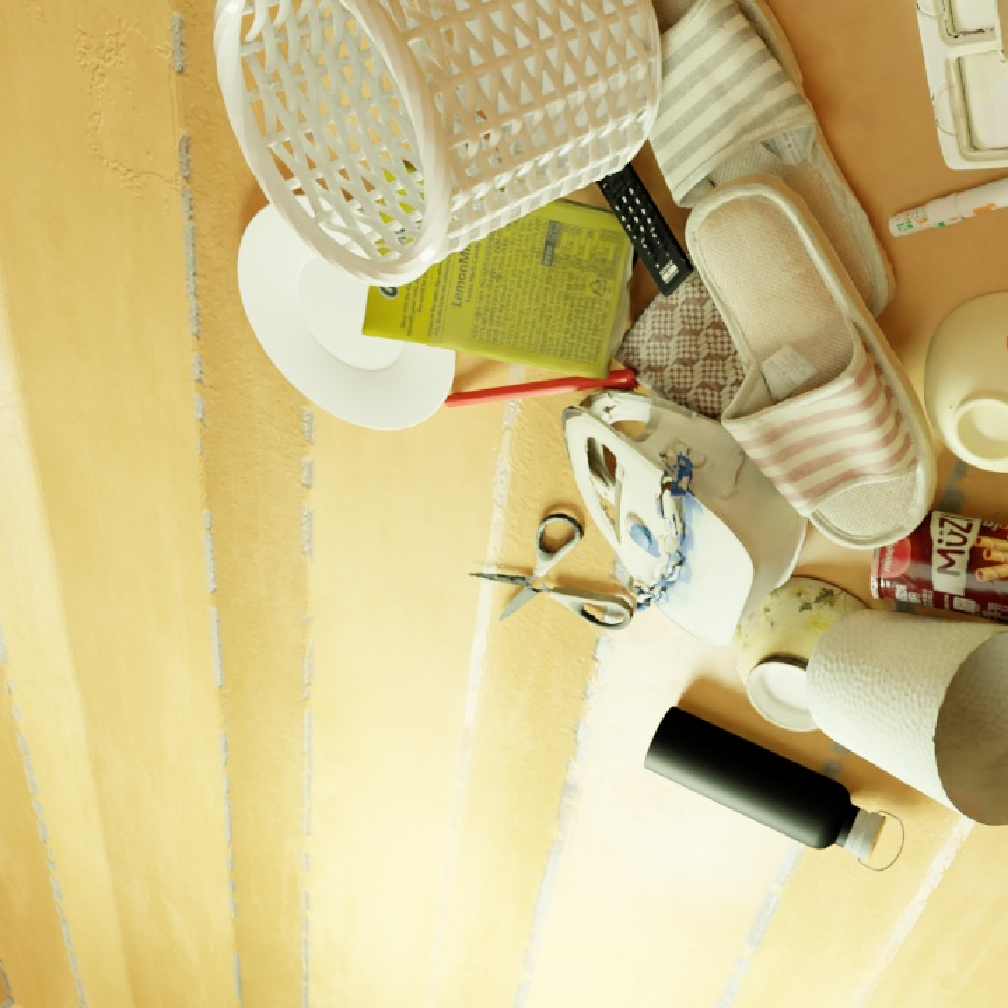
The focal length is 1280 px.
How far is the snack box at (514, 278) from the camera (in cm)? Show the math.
Edge pixels: (369, 290), (622, 340)
True size ≈ 17.9 cm
Apparent size = √((622 − 369)² + (340 − 290)²) = 258 px
Distance from the camera = focal length × true size ÷ apparent size = 1280 × 17.9 ÷ 258 = 88.8 cm
